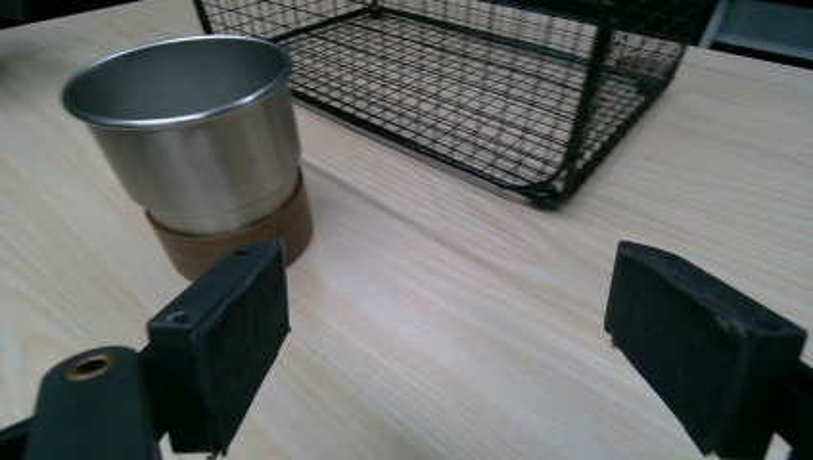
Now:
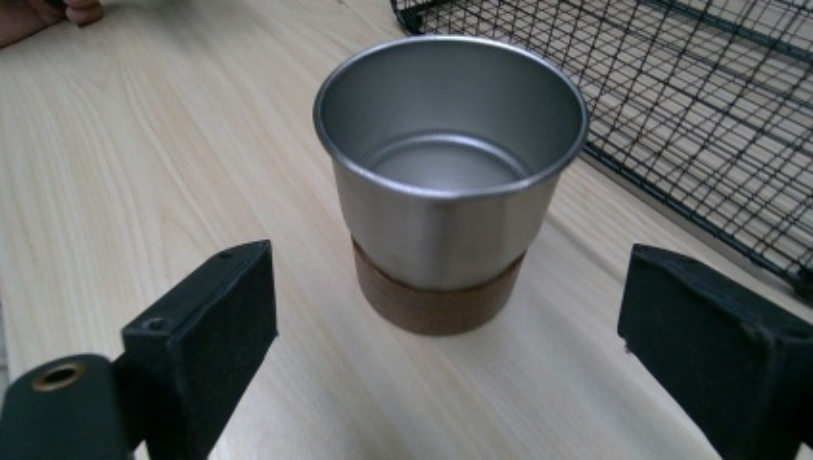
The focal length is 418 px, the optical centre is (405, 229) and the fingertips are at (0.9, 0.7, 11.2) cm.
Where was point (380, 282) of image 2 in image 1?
[180, 243]
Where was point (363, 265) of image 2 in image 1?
[161, 233]
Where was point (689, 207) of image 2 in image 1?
[457, 160]
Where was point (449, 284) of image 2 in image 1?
[235, 222]
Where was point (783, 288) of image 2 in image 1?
[523, 202]
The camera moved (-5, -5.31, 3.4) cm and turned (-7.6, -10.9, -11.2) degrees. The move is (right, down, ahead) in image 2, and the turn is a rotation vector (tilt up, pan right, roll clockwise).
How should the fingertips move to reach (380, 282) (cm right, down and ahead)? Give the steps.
In image 1: (180, 243)
Lens distortion: small
Corrected for the turn = (180, 243) rotated by (7.6, 10.9, 11.2) degrees = (279, 155)
Parallax in y = 155 - 282 = -127 px
Pixels from centre = 155 - 229 = -74 px
Depth = (focal length · move down - pixels from centre · move ahead) / parallax = (418 · (-5.31) - (-74) · 3.4) / (-127) = (-2219.58 - (-251.6)) / (-127) = -1967.98 / (-127) = 15.5 cm
Right of the camera = (x - centre x) · depth / focal length = (380 - 405) · 15.5 / 418 = -0.9 cm
Down from the camera = (y - centre y) · depth / focal length = (282 - 229) · 15.5 / 418 = 2.0 cm
Offset = (right, down, depth) - fingertips = (-0.9, 2.0, 15.5) - (0.9, 0.7, 11.2) = (-1.8, 1.3, 4.3) cm
Between the fingers? no
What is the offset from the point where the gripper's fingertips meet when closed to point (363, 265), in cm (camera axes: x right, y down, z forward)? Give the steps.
In image 1: (161, 233)
Lens distortion: small
Corrected for the turn = (161, 233) rotated by (7.6, 10.9, 11.2) degrees = (264, 143)
Parallax in y = 143 - 265 = -122 px
Pixels from centre = 143 - 229 = -86 px
Depth = (focal length · move down - pixels from centre · move ahead) / parallax = (418 · (-5.31) - (-86) · 3.4) / (-122) = (-2219.58 - (-292.4)) / (-122) = -1927.18 / (-122) = 15.8 cm
Right of the camera = (x - centre x) · depth / focal length = (363 - 405) · 15.8 / 418 = -1.6 cm
Down from the camera = (y - centre y) · depth / focal length = (265 - 229) · 15.8 / 418 = 1.4 cm
Offset = (right, down, depth) - fingertips = (-1.6, 1.4, 15.8) - (0.9, 0.7, 11.2) = (-2.5, 0.7, 4.6) cm
Between the fingers? no
